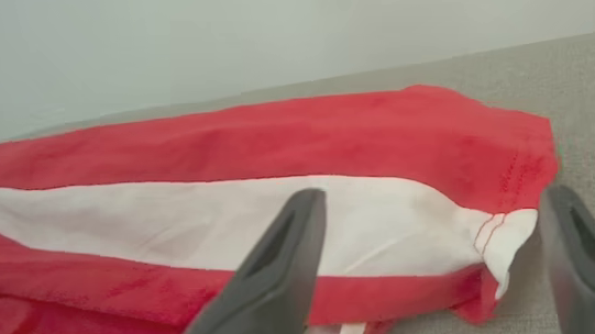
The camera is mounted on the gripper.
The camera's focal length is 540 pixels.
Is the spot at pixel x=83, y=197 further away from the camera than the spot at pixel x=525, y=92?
Nope.
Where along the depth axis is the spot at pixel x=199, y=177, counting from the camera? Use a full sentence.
In camera coordinates, the spot at pixel x=199, y=177 has a depth of 258 millimeters.
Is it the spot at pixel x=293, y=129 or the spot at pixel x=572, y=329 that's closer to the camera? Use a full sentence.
Of the spot at pixel x=293, y=129 and the spot at pixel x=572, y=329, nearest the camera position is the spot at pixel x=572, y=329.
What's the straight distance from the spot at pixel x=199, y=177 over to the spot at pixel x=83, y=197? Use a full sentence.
From the spot at pixel x=199, y=177 to the spot at pixel x=83, y=197 it is 52 millimeters.
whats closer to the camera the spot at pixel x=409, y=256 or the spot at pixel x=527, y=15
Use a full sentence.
Of the spot at pixel x=409, y=256 and the spot at pixel x=527, y=15, the shallower in depth is the spot at pixel x=409, y=256.
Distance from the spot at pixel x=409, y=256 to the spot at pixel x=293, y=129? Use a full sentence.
The real-world distance between the spot at pixel x=293, y=129 and the spot at pixel x=409, y=256 is approximately 85 millimeters.
